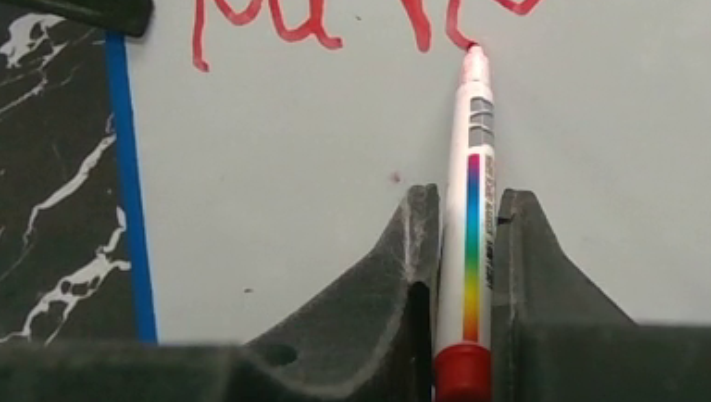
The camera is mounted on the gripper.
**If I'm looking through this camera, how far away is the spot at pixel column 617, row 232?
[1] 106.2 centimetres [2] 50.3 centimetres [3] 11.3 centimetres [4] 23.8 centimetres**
[4] 23.8 centimetres

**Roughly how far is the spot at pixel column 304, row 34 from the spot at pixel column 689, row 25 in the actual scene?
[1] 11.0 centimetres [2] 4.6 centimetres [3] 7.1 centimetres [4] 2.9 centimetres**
[1] 11.0 centimetres

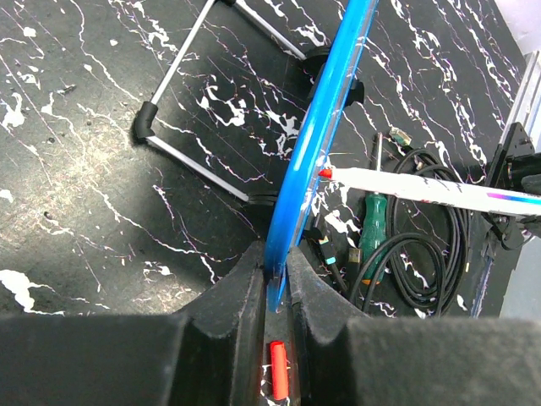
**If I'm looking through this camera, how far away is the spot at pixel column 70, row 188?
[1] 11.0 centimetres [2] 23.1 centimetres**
[2] 23.1 centimetres

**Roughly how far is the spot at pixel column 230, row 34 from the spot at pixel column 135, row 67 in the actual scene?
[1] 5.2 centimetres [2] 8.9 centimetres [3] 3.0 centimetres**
[2] 8.9 centimetres

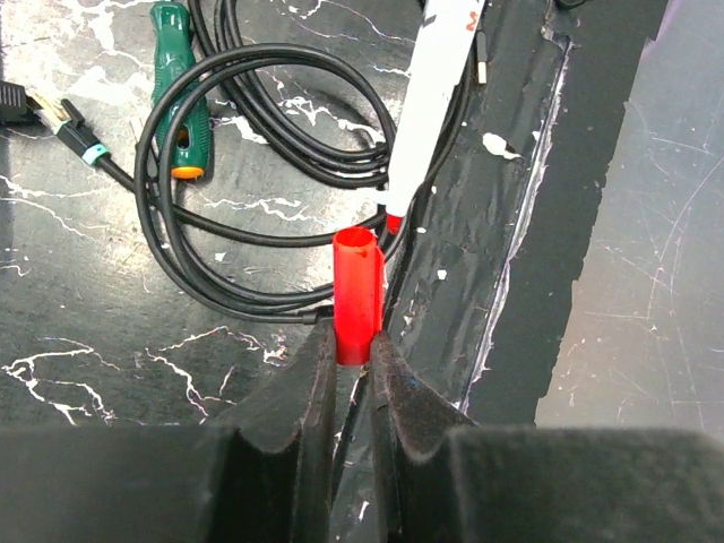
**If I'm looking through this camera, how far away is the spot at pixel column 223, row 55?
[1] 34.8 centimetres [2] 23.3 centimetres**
[2] 23.3 centimetres

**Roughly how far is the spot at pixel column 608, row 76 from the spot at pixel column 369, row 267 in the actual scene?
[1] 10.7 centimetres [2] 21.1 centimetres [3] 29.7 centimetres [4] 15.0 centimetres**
[3] 29.7 centimetres

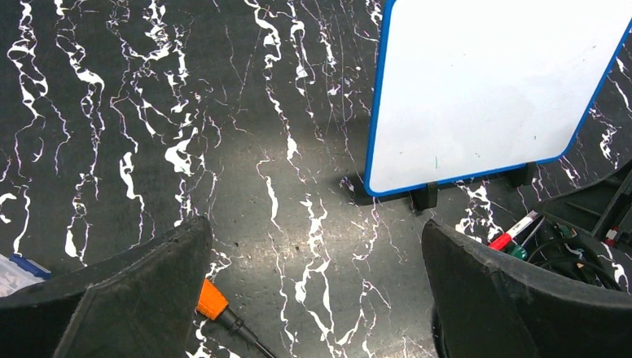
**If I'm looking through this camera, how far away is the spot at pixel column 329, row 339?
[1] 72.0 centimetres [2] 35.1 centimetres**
[2] 35.1 centimetres

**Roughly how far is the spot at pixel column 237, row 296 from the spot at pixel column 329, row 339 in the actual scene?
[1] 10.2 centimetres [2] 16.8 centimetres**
[1] 10.2 centimetres

